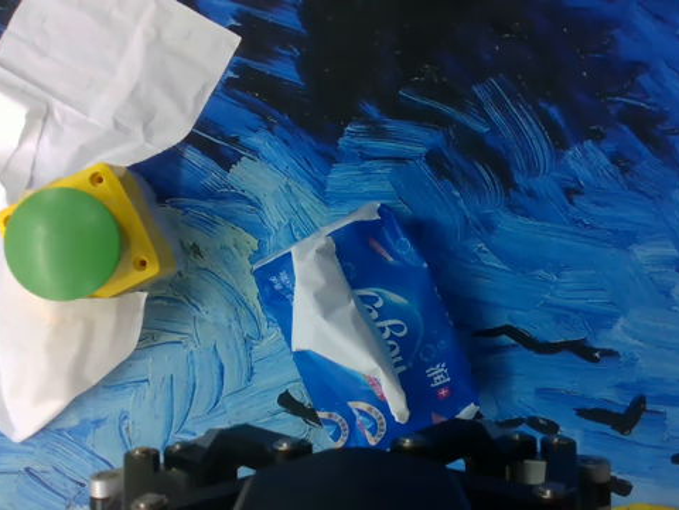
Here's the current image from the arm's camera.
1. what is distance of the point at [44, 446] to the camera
Looks like 16.7 in.
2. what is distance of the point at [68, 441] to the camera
Looks like 16.7 in.
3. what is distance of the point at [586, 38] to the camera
Looks like 16.3 in.
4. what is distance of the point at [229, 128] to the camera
Looks like 16.5 in.
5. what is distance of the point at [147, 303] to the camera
Looks like 16.6 in.
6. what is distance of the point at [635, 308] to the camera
Looks like 16.3 in.
